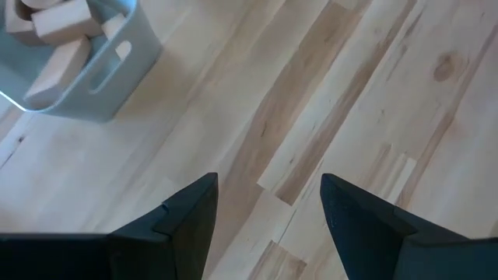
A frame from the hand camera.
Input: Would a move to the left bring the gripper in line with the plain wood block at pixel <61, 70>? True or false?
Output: true
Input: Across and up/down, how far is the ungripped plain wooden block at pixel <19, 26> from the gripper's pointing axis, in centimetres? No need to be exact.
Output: left by 26 cm; up by 8 cm
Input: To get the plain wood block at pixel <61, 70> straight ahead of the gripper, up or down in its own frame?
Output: up
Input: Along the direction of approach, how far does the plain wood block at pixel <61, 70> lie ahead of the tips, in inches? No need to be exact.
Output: about 5 in
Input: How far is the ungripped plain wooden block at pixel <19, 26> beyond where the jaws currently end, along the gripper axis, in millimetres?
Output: about 201 mm
